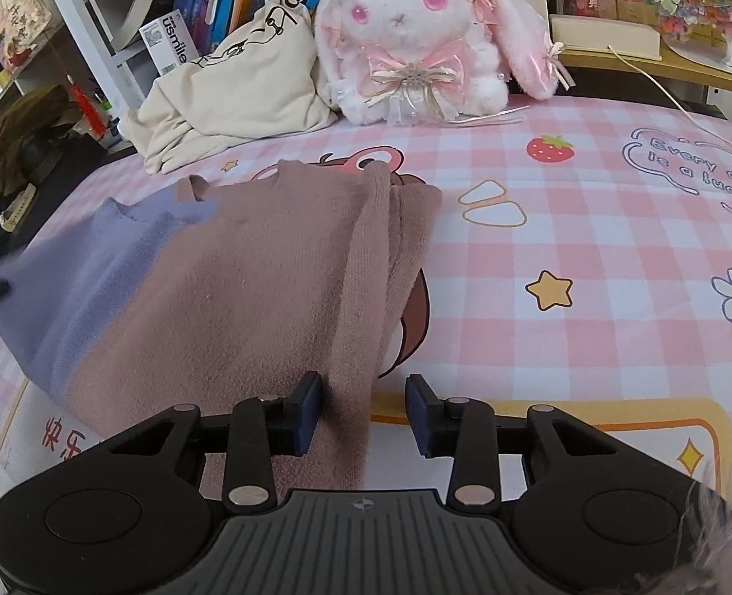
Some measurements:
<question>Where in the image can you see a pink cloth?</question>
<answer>(605,259)</answer>
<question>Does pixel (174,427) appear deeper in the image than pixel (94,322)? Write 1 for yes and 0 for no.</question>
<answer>0</answer>
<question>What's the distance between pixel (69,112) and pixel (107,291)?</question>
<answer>67.1 cm</answer>
